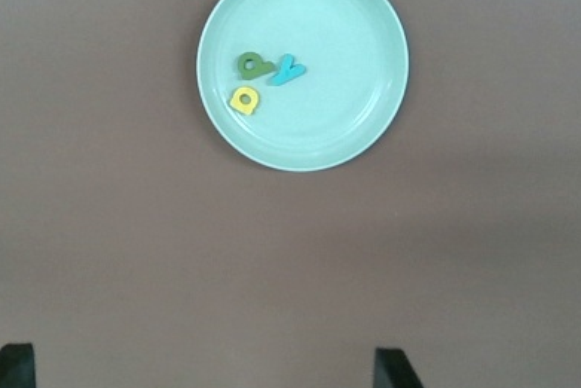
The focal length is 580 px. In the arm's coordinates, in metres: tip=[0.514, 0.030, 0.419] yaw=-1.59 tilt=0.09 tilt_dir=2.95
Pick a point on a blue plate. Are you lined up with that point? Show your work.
Blue plate: pixel (314, 11)
Where the gripper would land: (238, 126)
Error right in the picture ≈ 0.074 m
Error up in the picture ≈ 0.109 m
Picture right, in the arm's axes = (cos(yaw), sin(yaw)) = (cos(-1.59), sin(-1.59)) = (-0.019, -1.000)
Picture up, in the arm's axes = (-sin(yaw), cos(yaw)) = (1.000, -0.019)
Move = error right * picture right + error up * picture up = 0.074 * (-0.019, -1.000) + 0.109 * (1.000, -0.019) = (0.108, -0.076) m
Goal = tip + move = (0.514, 0.030) + (0.108, -0.076) = (0.622, -0.046) m
Distance to move = sqrt(0.108^2 + (-0.076)^2) = 0.132 m
Lined up (within 0.02 m)? 0.132 >= 0.02, so no
